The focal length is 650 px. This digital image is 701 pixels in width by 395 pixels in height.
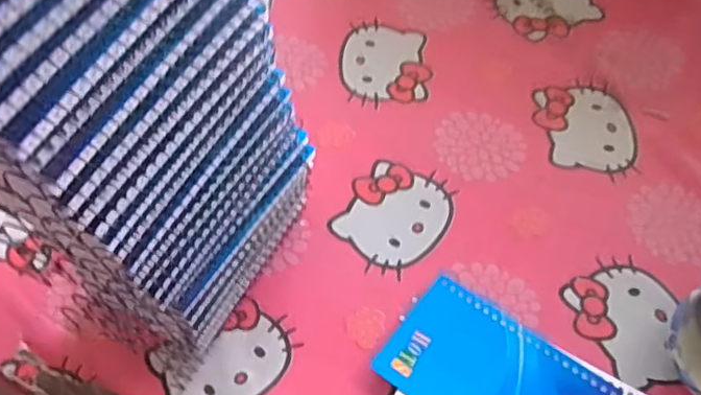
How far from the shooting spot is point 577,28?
1.827 ft

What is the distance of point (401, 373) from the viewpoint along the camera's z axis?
39.0 centimetres

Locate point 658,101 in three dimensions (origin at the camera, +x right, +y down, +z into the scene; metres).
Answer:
(0.239, -0.073, 0.514)

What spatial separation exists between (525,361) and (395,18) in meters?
0.310

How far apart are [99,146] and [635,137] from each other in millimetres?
400

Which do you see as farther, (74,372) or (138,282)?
(74,372)

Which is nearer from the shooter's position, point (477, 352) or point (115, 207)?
point (115, 207)

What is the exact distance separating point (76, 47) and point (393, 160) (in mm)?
294

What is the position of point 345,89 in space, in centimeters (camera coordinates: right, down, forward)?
(-0.4, -8.5, 52.2)

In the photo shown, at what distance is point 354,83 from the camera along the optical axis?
0.524 m

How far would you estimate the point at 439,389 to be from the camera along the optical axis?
0.387 meters

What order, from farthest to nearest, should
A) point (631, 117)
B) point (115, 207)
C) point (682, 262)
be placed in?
point (631, 117) > point (682, 262) > point (115, 207)

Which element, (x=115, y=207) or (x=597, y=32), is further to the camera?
(x=597, y=32)

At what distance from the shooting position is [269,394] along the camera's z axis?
389 millimetres

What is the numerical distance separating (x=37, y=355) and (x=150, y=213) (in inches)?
7.22

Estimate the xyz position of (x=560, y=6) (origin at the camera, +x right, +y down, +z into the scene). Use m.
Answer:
(0.179, -0.162, 0.569)

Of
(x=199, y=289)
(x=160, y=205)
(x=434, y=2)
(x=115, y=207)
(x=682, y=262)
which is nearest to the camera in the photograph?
(x=115, y=207)

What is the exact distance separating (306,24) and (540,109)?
0.679ft

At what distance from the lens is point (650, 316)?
41.8 cm

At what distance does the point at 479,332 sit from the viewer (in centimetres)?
40.5

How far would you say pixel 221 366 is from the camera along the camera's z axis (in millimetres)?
396

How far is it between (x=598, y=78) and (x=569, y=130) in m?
0.059

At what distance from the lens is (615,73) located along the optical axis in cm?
52.9
